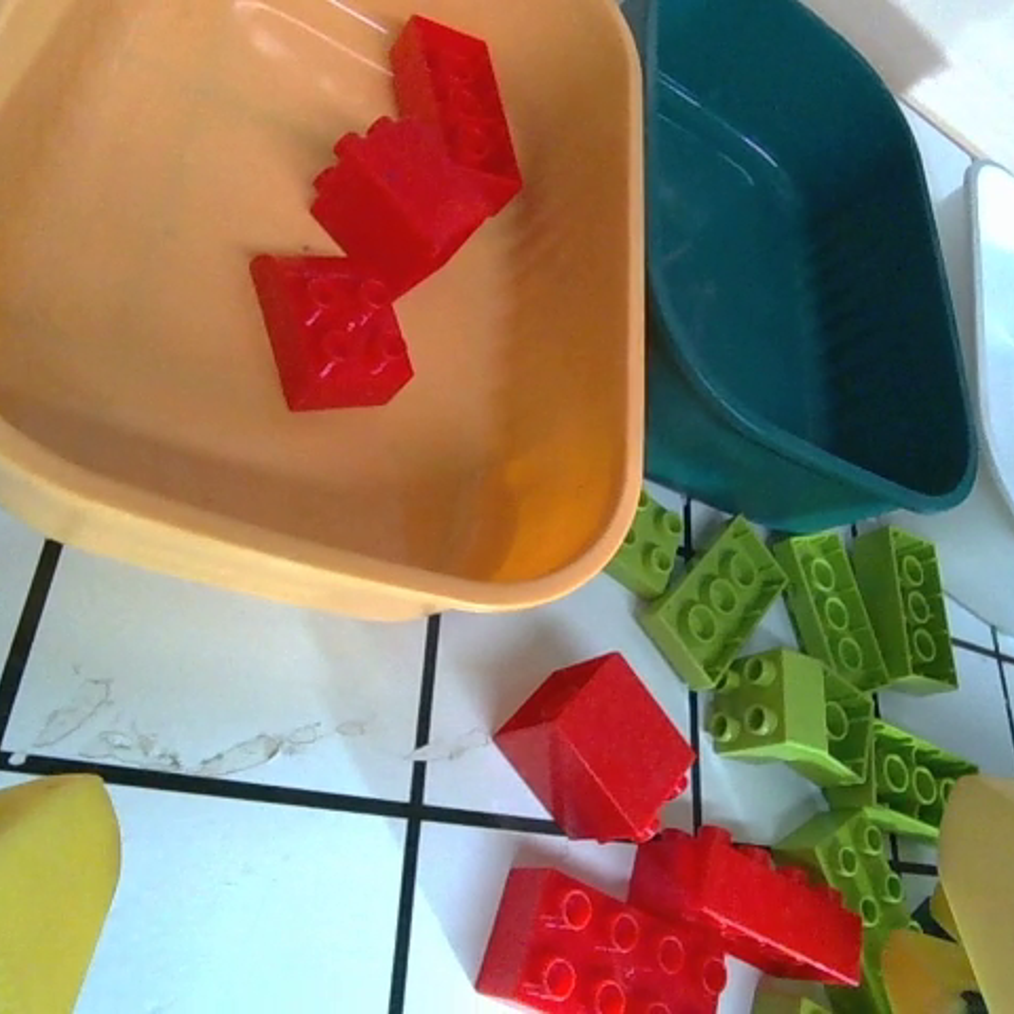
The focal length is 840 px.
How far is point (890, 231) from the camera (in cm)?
37.9
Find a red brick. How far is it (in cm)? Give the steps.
Pixel: (592, 740)
Opposite edges: (546, 683), (657, 829)
Span in pixels = sqrt((657 - 546)**2 + (829 - 683)**2) = 183 px
Actual span ~ 4.9 cm
Distance = focal length * actual span / span in pixels = 840 * 4.9 / 183 = 22.5 cm
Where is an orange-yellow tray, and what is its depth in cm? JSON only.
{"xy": [159, 518], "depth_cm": 14.3}
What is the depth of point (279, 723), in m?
0.21
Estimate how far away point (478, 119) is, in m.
0.29
